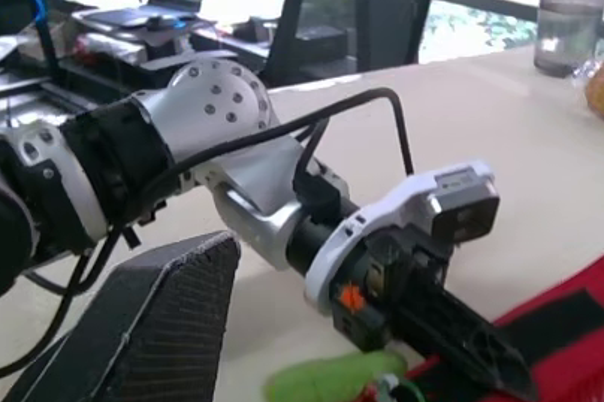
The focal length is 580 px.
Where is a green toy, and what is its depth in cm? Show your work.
Location: (305, 390)
Opposite edges: (265, 399), (406, 371)
Size in pixels = √((406 - 265)² + (399 - 371)²) = 144 px
Real size ≈ 6.7 cm
Distance from the camera = focal length × real size / size in pixels = 580 × 6.7 / 144 = 27.0 cm
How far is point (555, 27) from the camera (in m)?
0.729
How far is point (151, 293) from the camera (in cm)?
7.1
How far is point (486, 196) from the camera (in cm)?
30.8
